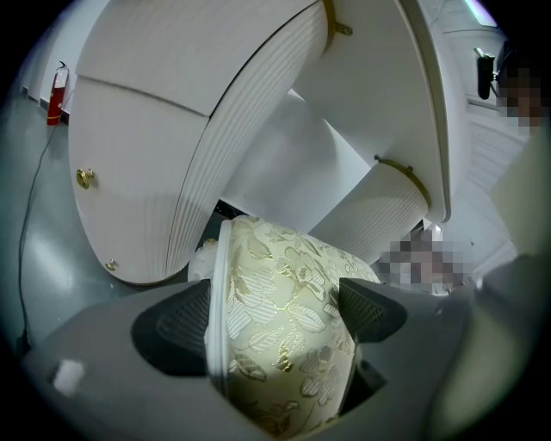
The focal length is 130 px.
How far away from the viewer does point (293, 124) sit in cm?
50.5

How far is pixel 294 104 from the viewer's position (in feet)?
1.494

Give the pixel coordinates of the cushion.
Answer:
[276,327]

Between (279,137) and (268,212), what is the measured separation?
40.6 cm

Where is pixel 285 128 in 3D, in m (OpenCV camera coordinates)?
(0.043, -0.401, 0.513)

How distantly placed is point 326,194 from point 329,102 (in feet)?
1.559

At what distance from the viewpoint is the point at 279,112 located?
471 mm

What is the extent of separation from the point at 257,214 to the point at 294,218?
0.738 feet

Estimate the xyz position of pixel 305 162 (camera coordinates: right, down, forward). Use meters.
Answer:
(0.146, -0.279, 0.608)

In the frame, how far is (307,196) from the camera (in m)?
0.723

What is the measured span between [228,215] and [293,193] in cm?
38.0

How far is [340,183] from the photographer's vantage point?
0.687 m

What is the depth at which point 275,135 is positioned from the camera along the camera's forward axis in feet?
1.727

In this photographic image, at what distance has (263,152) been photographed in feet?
1.855

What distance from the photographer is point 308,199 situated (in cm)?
73.4
